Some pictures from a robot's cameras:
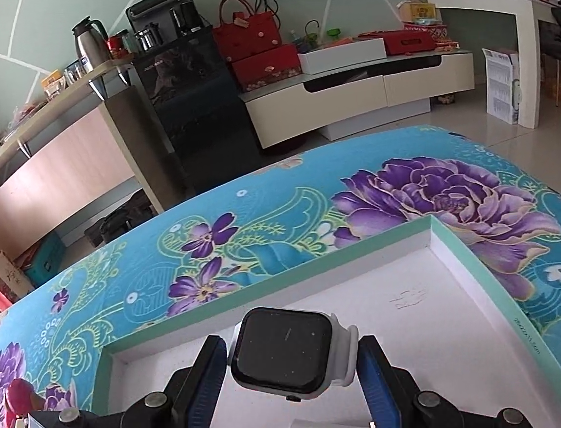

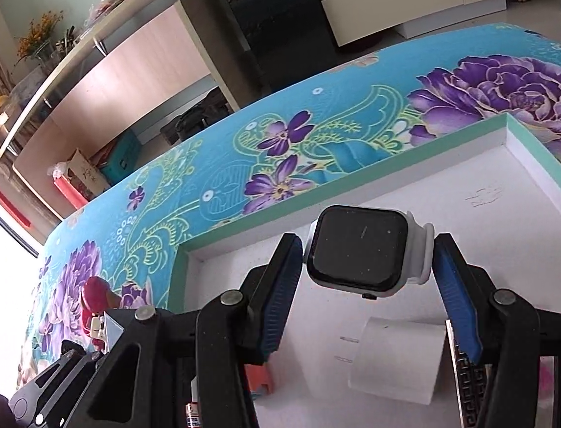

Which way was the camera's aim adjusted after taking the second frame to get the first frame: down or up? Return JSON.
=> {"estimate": "up"}
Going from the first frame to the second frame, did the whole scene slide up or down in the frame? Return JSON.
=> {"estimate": "up"}
